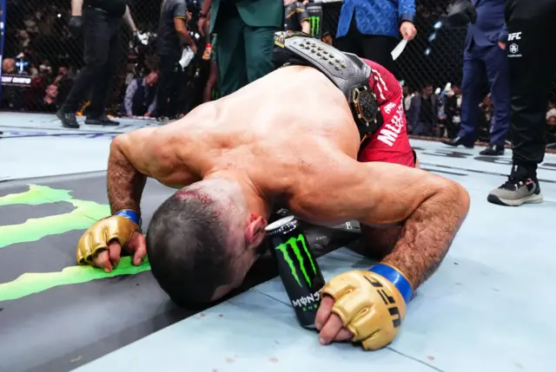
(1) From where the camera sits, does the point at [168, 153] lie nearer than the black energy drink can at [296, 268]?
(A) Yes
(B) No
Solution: B
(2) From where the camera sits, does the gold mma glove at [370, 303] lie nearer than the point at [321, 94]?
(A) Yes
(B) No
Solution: A
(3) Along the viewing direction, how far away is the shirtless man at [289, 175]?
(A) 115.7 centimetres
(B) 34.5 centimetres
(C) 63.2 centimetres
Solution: A
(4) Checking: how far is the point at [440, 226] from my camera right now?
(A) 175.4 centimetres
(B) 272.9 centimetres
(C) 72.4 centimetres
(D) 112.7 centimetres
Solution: D
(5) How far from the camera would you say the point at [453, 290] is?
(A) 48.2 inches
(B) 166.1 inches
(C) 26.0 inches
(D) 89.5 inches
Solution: A
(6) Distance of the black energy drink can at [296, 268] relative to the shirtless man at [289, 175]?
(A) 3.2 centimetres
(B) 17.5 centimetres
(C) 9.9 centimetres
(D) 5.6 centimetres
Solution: B
